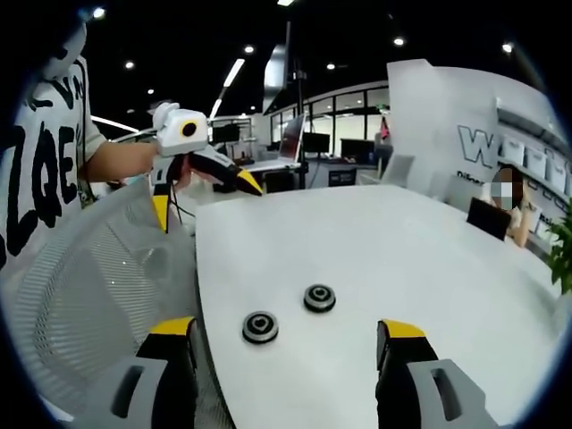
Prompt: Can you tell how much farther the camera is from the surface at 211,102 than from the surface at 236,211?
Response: 9.5 feet

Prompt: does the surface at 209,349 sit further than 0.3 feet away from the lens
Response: yep

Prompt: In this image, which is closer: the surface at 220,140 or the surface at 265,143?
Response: the surface at 220,140

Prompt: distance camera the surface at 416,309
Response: 0.7 feet

